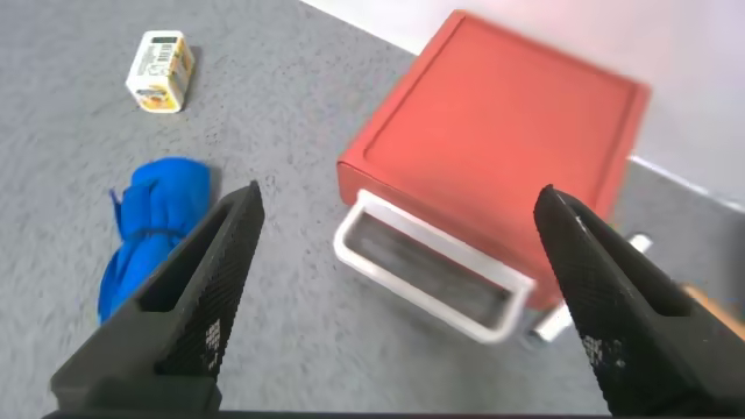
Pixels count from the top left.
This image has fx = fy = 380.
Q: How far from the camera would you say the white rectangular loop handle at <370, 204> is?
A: 31.0 centimetres.
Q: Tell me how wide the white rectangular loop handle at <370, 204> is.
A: 5.8 centimetres.
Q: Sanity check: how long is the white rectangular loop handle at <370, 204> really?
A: 15.0 centimetres.
